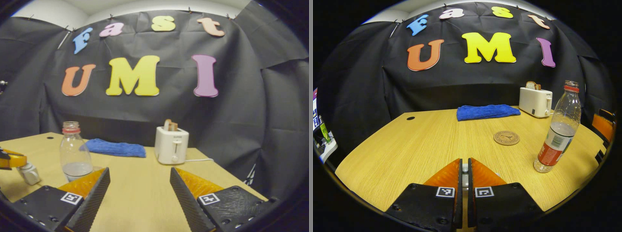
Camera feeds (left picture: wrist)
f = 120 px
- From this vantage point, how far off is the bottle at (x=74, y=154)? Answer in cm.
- 16.9 cm
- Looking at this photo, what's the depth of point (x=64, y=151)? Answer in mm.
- 164 mm
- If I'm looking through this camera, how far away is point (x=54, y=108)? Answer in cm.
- 74.8 cm
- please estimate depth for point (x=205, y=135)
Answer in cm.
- 69.9 cm
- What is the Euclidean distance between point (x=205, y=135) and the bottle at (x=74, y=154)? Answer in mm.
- 694 mm
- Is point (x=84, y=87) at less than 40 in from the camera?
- yep
